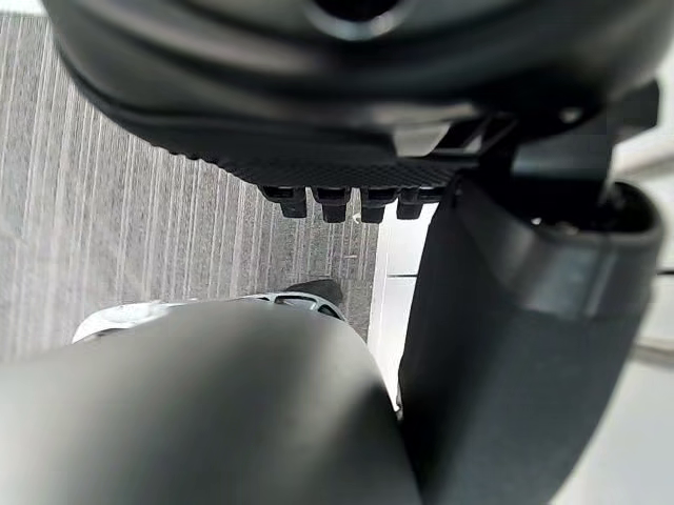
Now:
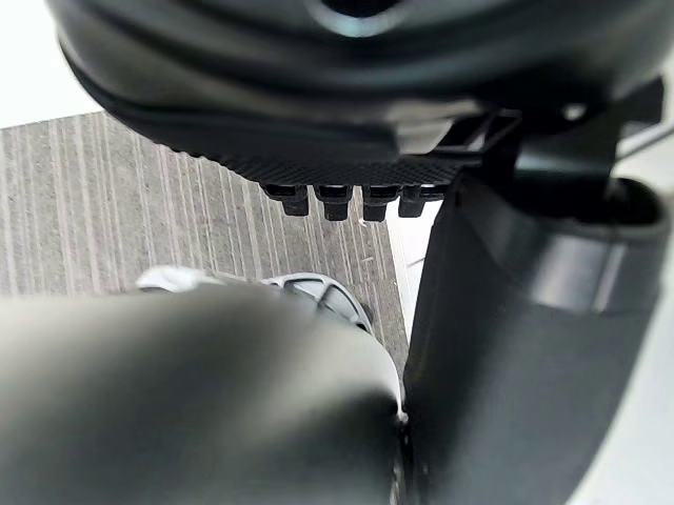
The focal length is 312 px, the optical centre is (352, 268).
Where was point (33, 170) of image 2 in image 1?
[19, 64]
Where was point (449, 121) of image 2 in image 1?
on the gripper
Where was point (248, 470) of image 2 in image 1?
out of view
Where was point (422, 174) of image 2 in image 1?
on the gripper
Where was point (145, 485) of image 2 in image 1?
out of view
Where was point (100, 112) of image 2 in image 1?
hidden
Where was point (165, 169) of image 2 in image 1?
hidden
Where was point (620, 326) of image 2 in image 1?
on the gripper
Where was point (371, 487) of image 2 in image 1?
out of view
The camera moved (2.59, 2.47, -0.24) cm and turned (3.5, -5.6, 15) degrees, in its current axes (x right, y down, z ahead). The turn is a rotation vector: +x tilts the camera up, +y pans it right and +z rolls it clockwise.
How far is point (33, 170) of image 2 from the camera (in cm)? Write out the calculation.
Match in image 1: (19, 64)
Lens distortion: too large to triangulate
Estimated depth ≈ 62.5 cm
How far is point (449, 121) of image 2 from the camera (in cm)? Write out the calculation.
Match in image 1: it moves with the camera, so can't triangulate
Estimated depth ≈ 4.9 cm
